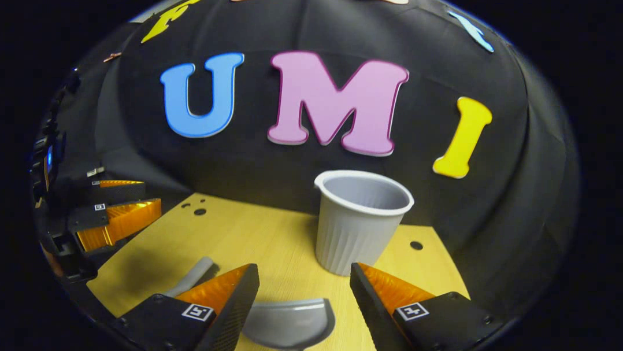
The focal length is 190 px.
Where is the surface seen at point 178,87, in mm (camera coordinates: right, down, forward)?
(-428, -344, 428)

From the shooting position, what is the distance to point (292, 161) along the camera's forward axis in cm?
55.9

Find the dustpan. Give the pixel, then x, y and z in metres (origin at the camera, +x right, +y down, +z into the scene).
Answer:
(290, 326), at (-0.036, 0.336, 0.247)

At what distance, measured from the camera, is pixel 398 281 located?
0.099 metres

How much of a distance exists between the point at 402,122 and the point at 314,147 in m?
0.264

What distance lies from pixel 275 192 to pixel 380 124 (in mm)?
418

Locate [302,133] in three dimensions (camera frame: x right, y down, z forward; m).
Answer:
(-0.024, -0.134, 0.504)

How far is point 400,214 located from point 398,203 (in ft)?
0.357

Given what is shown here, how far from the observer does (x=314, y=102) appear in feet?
1.490

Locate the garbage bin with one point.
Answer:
[360, 221]

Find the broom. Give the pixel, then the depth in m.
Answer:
(191, 278), 0.279 m

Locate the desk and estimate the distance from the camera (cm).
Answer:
(255, 236), 52.1 cm

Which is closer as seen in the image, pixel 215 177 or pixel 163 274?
pixel 163 274

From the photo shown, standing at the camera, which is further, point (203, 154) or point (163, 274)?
point (203, 154)

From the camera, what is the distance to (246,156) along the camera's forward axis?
56.8 cm

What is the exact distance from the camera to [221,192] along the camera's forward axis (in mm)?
655

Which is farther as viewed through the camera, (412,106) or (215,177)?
(215,177)

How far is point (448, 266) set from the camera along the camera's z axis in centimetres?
42.3

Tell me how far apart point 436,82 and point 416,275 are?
2.055 feet

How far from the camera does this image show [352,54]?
371 millimetres

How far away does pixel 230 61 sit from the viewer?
0.395m
